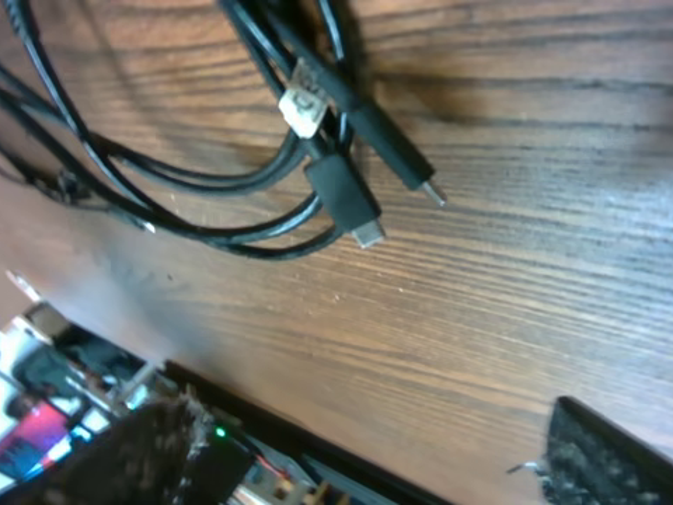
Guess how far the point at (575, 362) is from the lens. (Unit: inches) About 5.7 inches.
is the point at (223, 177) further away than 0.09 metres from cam Yes.
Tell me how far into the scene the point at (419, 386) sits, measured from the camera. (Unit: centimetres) About 22.6 centimetres.
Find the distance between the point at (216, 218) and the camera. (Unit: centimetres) About 22.3 centimetres.
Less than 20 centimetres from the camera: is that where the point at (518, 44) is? Yes.
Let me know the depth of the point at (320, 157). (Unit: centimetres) About 11.9 centimetres.
